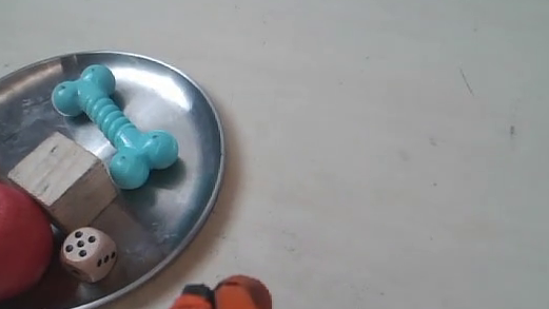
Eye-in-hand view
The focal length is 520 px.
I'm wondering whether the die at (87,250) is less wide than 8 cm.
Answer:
yes
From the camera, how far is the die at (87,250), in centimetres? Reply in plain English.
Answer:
Looking through the camera, the die at (87,250) is about 35.4 cm away.
